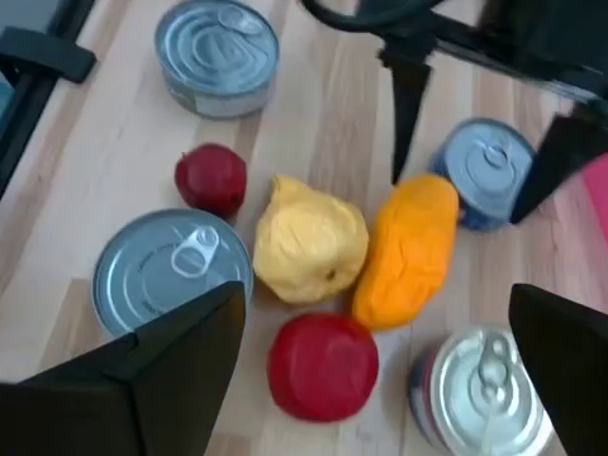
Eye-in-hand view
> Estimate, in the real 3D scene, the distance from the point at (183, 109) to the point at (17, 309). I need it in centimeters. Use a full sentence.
The direct distance between the point at (183, 109) and the point at (17, 309) works out to 17 centimeters.
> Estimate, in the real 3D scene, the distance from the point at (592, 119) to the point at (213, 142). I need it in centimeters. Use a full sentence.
The direct distance between the point at (592, 119) and the point at (213, 142) works out to 24 centimeters.
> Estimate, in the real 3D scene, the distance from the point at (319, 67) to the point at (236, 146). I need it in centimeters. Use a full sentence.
The direct distance between the point at (319, 67) and the point at (236, 146) works out to 10 centimeters.
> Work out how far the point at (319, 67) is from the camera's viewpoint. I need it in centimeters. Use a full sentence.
Relative to the camera, the point at (319, 67) sits at a depth of 35 centimeters.
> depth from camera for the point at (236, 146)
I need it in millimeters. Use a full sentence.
The z-distance from the camera to the point at (236, 146) is 309 millimeters.
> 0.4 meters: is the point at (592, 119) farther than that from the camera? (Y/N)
N.
